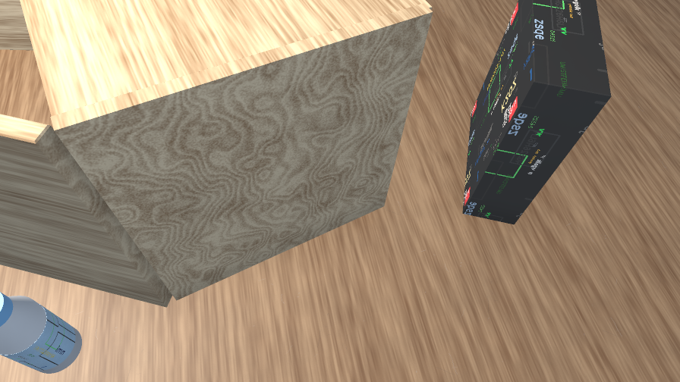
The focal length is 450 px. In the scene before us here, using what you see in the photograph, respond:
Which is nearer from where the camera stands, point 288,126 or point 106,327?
point 288,126

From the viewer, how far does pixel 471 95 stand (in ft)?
2.197

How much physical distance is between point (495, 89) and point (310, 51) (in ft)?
0.975

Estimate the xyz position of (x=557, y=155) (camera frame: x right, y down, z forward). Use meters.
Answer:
(0.211, -0.034, 0.438)

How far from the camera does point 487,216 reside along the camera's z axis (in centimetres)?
54.6

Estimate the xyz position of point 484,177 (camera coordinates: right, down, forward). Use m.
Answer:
(0.156, -0.014, 0.489)

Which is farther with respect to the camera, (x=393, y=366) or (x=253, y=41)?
(x=393, y=366)

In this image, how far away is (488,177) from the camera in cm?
48.7

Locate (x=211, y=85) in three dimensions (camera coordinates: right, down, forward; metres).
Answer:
(-0.080, -0.066, 0.281)

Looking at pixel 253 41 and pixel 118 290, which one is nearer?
pixel 253 41

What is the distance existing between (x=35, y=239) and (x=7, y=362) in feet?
0.482

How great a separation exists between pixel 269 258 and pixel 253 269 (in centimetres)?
2.1

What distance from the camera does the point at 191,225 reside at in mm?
386

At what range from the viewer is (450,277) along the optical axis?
507 millimetres

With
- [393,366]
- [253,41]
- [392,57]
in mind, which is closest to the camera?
[253,41]

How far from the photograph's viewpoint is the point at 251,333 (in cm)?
46.2

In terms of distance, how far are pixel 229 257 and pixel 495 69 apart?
375mm

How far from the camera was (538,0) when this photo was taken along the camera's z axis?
439 millimetres

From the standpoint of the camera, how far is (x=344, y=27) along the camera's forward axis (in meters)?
0.314

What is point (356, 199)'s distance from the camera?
0.503m

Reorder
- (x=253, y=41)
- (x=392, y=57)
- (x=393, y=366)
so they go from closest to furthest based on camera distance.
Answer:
1. (x=253, y=41)
2. (x=392, y=57)
3. (x=393, y=366)

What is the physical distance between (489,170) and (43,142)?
1.295ft

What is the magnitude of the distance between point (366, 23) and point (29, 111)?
1.727ft
